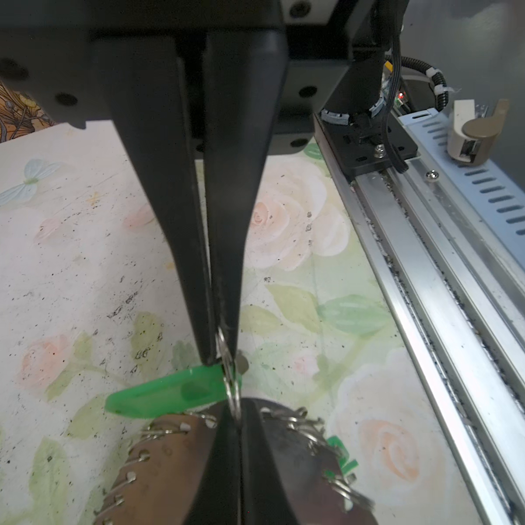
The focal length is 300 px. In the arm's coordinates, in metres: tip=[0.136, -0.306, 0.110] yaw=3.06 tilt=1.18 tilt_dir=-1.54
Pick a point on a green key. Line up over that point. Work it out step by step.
Green key: pixel (168, 393)
Going straight down, the gripper lands at: (285, 464)
Offset right in the image ≈ -0.023 m
Offset up in the image ≈ 0.008 m
Image right, in the arm's axes = (cos(yaw), sin(yaw)) = (cos(3.06), sin(3.06)) = (-0.997, 0.082)
Image up, in the arm's axes = (-sin(yaw), cos(yaw)) = (-0.082, -0.997)
Move = offset right · image right + offset up · image up = -0.023 · (-0.997, 0.082) + 0.008 · (-0.082, -0.997) = (0.022, -0.010) m
New position = tip + move = (0.136, -0.306) + (0.022, -0.010) = (0.158, -0.316) m
Distance to move = √(0.022² + (-0.010)²) = 0.024 m
Lined up to begin with (within 0.02 m)? 0.024 ≥ 0.02, so no
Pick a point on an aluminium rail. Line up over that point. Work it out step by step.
Aluminium rail: pixel (436, 291)
Going straight down, the gripper lands at: (285, 464)
Offset right in the image ≈ 0.117 m
Offset up in the image ≈ 0.092 m
Image right, in the arm's axes = (cos(yaw), sin(yaw)) = (cos(3.06), sin(3.06)) = (-0.997, 0.082)
Image up, in the arm's axes = (-sin(yaw), cos(yaw)) = (-0.082, -0.997)
Move = offset right · image right + offset up · image up = 0.117 · (-0.997, 0.082) + 0.092 · (-0.082, -0.997) = (-0.124, -0.082) m
New position = tip + move = (0.136, -0.306) + (-0.124, -0.082) = (0.012, -0.388) m
Distance to move = √((-0.124)² + (-0.082)²) = 0.149 m
Lined up to begin with (within 0.02 m)? 0.149 ≥ 0.02, so no
